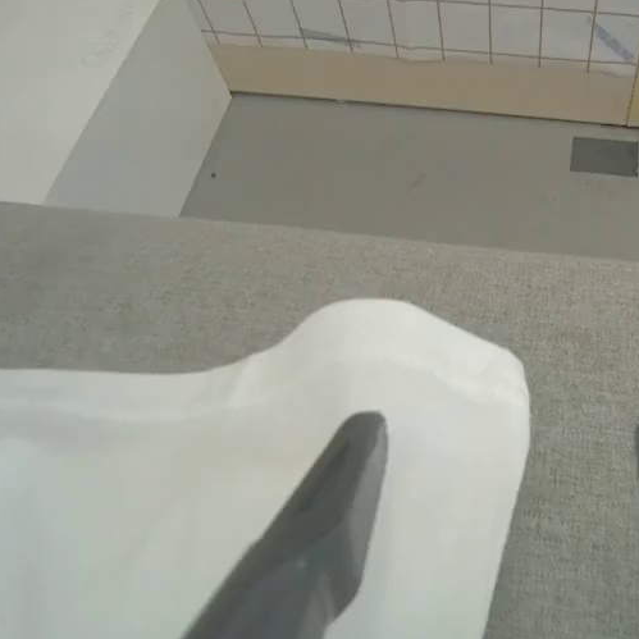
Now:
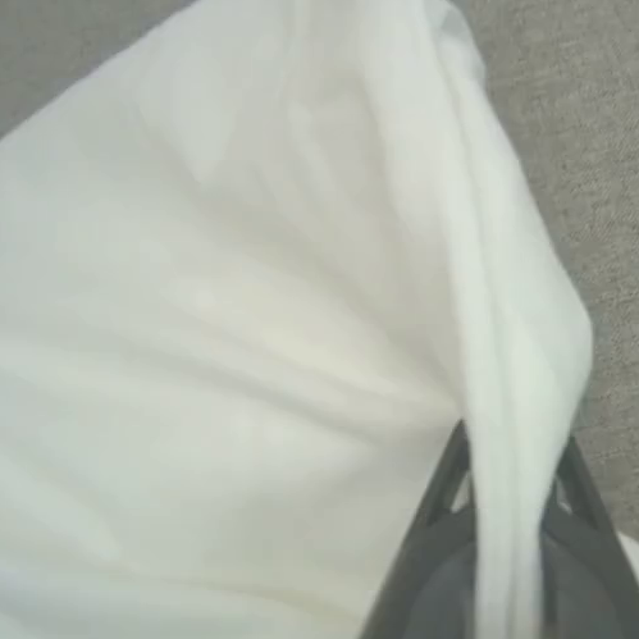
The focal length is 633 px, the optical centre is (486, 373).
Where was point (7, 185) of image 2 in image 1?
out of view
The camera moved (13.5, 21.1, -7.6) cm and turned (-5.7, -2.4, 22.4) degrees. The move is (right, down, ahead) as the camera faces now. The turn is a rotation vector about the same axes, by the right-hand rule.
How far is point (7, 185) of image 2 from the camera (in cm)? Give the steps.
Match in image 1: out of view, so can't triangulate
Estimated depth: about 18.0 cm
